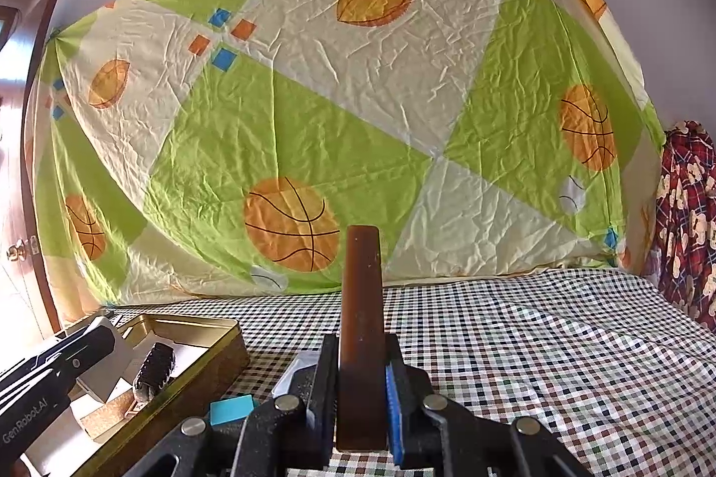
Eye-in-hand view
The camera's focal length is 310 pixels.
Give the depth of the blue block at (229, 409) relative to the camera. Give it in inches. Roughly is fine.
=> 8 inches.
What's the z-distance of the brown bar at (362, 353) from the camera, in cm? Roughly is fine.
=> 11 centimetres.
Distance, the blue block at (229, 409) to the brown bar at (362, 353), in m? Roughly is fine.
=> 0.17 metres.
